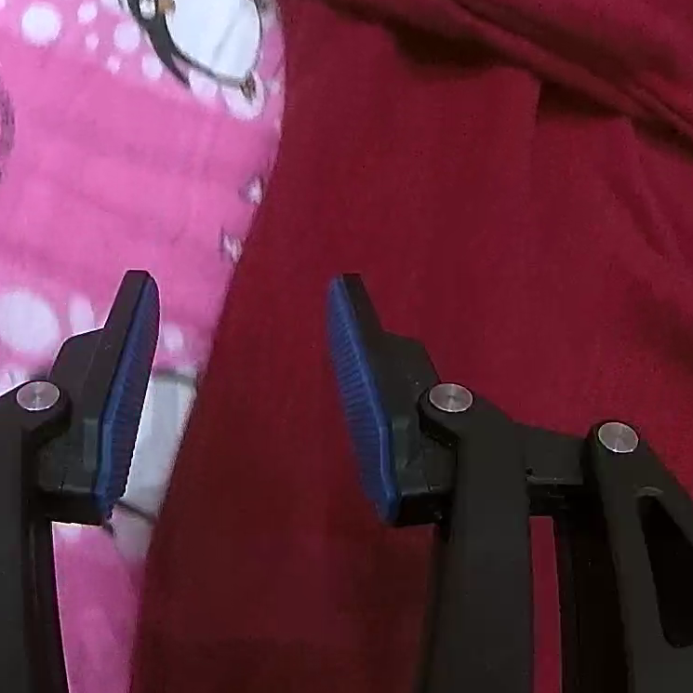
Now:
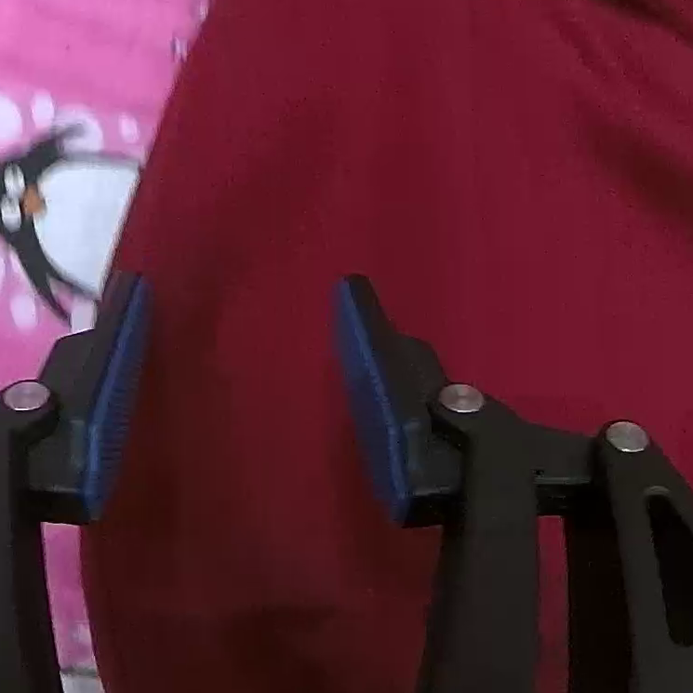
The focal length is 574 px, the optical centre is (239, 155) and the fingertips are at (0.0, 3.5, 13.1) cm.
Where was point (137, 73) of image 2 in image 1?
[183, 276]
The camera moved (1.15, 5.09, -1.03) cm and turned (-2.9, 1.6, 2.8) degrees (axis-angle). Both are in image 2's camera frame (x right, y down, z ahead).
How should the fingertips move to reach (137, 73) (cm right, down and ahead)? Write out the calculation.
In image 1: (183, 276)
Lens distortion: small
Without the rotation = (183, 276) rotated by (2.9, -1.6, -2.8) degrees = (173, 249)
Disparity in y = 249 - 73 = 176 px
Pixels from centre = 249 - 155 = 94 px
Depth = (focal length * move down - pixels from centre * move ahead) / disparity = (574 * 5.09 - 94 * (-1.03)) / 176 = (2921.66 - (-96.82)) / 176 = 3018.48 / 176 = 17.2 cm
Right of the camera = (x - centre x) * depth / focal length = (137 - 239) * 17.2 / 574 = -3.1 cm
Down from the camera = (y - centre y) * depth / focal length = (73 - 155) * 17.2 / 574 = -2.5 cm
From the fingertips = (right, down, depth) - fingertips = (-3.1, -2.5, 17.2) - (0.0, 3.5, 13.1) = (-3.1, -6.0, 4.1) cm
Between the fingers? no
